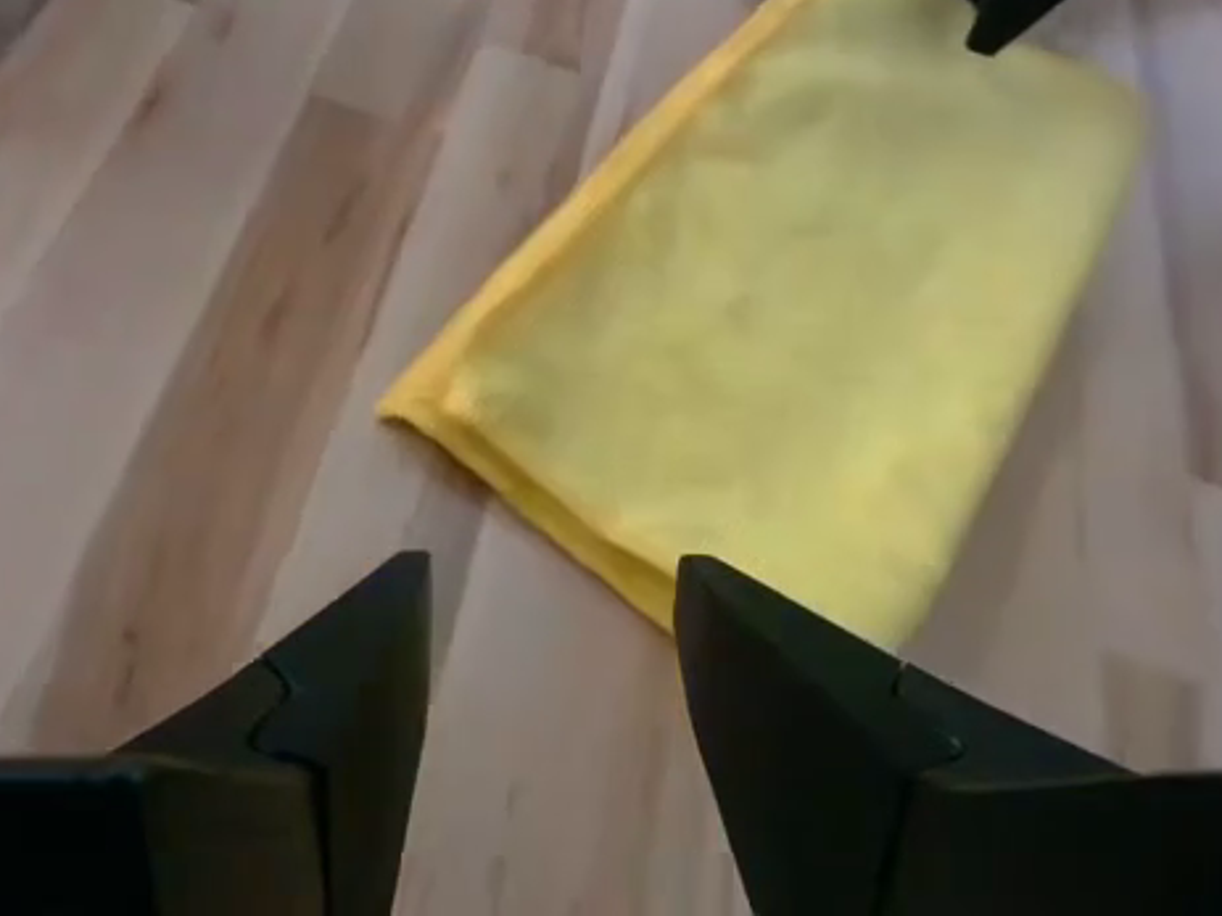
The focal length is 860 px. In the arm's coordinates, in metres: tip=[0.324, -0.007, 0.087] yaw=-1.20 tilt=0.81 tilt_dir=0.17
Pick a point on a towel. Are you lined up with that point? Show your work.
Towel: pixel (803, 312)
Going straight down, the gripper lands at: (445, 716)
Offset right in the picture ~ 0.111 m
Offset up in the picture ~ 0.125 m
Picture right, in the arm's axes = (cos(yaw), sin(yaw)) = (cos(-1.20), sin(-1.20)) = (0.362, -0.932)
Picture up, in the arm's axes = (-sin(yaw), cos(yaw)) = (0.932, 0.362)
Move = offset right * picture right + offset up * picture up = 0.111 * (0.362, -0.932) + 0.125 * (0.932, 0.362) = (0.157, -0.058) m
Target = tip + move = (0.324, -0.007) + (0.157, -0.058) = (0.481, -0.065) m
Length of the move = sqrt(0.157**2 + (-0.058)**2) = 0.167 m
Lined up (within 0.02 m)? 0.167 >= 0.02, so no
